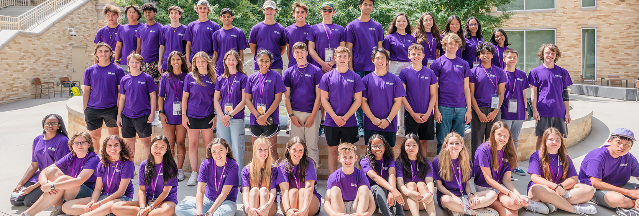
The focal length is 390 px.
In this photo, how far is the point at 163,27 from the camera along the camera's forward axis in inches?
256

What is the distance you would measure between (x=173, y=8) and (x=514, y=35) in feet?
57.9

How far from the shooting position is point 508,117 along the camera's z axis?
5.47 m

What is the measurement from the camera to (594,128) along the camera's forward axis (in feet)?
28.0

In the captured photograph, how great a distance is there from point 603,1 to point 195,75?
20117 mm

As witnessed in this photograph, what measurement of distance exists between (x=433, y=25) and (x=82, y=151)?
4.97 m

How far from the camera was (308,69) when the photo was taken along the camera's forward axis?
5021mm

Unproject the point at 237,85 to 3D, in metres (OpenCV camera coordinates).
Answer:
(-1.06, -0.29, 5.08)

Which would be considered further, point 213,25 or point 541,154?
point 213,25

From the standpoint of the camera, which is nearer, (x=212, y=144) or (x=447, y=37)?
(x=212, y=144)

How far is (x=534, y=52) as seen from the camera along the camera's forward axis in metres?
18.9

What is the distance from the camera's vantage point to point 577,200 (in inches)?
167

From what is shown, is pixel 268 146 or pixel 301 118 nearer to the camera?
pixel 268 146

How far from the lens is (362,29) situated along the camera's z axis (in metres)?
5.70

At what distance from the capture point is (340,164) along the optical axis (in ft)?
18.3

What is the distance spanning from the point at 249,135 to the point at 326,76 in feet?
5.40

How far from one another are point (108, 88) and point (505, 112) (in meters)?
5.61

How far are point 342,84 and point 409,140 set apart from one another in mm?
1061

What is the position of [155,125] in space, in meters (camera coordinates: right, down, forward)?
(-2.54, 0.27, 6.10)

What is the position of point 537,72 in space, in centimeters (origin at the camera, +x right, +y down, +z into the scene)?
(319, -52, 559)

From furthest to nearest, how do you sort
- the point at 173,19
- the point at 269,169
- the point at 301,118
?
the point at 173,19, the point at 301,118, the point at 269,169

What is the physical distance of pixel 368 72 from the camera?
584 centimetres

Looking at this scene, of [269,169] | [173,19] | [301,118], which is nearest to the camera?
[269,169]
